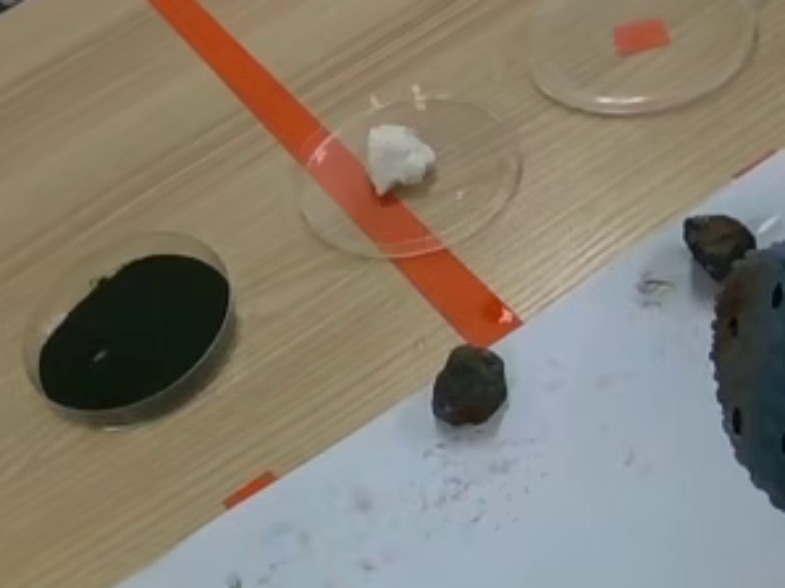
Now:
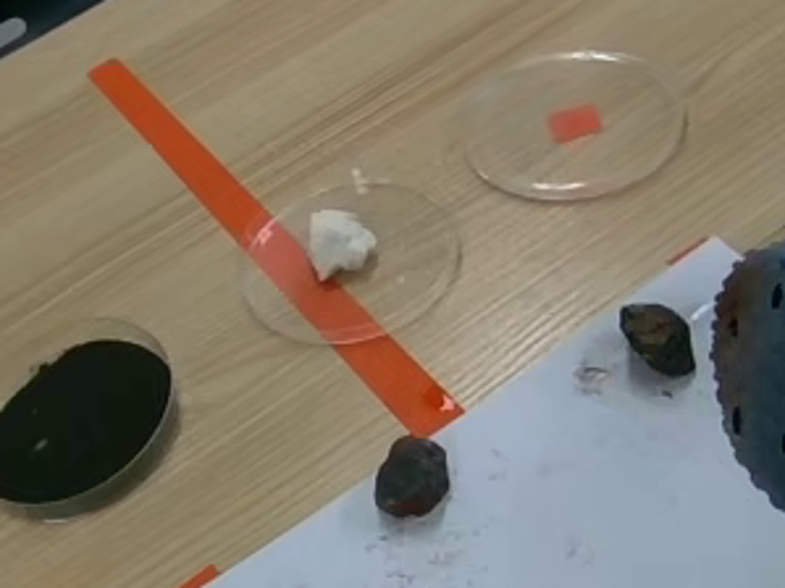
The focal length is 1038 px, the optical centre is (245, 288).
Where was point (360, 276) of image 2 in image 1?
[419, 191]
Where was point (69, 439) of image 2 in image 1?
[128, 350]
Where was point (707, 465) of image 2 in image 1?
hidden
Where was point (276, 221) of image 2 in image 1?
[334, 138]
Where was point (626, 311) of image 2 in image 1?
[690, 222]
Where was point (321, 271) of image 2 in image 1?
[379, 186]
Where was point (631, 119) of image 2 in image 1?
[699, 32]
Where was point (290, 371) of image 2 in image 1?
[347, 284]
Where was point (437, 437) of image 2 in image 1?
[495, 347]
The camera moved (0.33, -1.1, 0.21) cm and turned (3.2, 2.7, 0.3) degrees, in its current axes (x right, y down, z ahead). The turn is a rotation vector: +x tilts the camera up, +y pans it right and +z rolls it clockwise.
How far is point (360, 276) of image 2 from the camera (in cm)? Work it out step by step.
Match in image 1: (419, 191)
Lens distortion: small
Corrected for the turn = (419, 191) rotated by (-3.2, -2.7, -0.3) degrees = (368, 249)
Shift in y = 249 - 276 = -27 px
Pixels from centre = 249 - 288 = -39 px
Depth = (focal length · move down - pixels from centre · move ahead) / shift = (1038 · (-1.1) - (-39) · 0.21) / (-27) = (-1141.8 - (-8.19)) / (-27) = -1133.61 / (-27) = 42.0 cm
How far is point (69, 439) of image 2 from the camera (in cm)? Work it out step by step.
Match in image 1: (128, 350)
Lens distortion: small
Corrected for the turn = (128, 350) rotated by (-3.2, -2.7, -0.3) degrees = (78, 410)
Shift in y = 410 - 439 = -29 px
Pixels from centre = 410 - 288 = 122 px
Depth = (focal length · move down - pixels from centre · move ahead) / shift = (1038 · (-1.1) - 122 · 0.21) / (-29) = (-1141.8 - 25.62) / (-29) = -1167.42 / (-29) = 40.3 cm
